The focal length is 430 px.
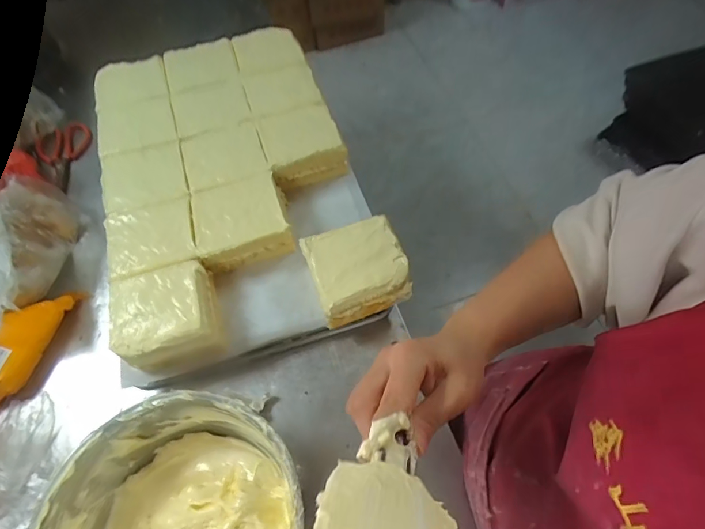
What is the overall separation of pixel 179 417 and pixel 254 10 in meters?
1.02

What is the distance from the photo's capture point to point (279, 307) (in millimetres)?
603

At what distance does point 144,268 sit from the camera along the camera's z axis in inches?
22.69

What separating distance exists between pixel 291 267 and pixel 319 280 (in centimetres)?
7.7

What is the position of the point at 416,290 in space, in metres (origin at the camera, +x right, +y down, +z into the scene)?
(0.240, 0.096, 1.608)

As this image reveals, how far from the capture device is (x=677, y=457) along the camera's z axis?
0.23 meters

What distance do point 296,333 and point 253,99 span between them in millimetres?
410

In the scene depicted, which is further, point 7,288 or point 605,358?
point 7,288

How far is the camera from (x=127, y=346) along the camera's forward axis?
52.4 cm

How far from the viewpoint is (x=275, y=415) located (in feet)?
1.88

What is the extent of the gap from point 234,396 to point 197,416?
0.06m

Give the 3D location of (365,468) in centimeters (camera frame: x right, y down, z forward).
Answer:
(0.6, 10.1, 21.3)

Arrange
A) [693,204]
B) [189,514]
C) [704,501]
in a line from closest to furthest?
1. [704,501]
2. [693,204]
3. [189,514]

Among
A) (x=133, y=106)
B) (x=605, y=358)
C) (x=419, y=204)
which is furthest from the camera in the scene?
(x=419, y=204)

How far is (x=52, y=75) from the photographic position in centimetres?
88.1

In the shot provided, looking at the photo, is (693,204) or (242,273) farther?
(242,273)

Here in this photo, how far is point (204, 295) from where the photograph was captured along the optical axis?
1.855 feet

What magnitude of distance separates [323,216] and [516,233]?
115.2cm

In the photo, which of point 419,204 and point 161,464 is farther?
point 419,204

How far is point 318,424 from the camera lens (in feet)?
1.85

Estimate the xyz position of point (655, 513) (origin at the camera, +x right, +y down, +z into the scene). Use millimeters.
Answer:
(166, 136, 236)

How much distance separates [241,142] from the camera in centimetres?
68.6

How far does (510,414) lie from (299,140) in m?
0.48
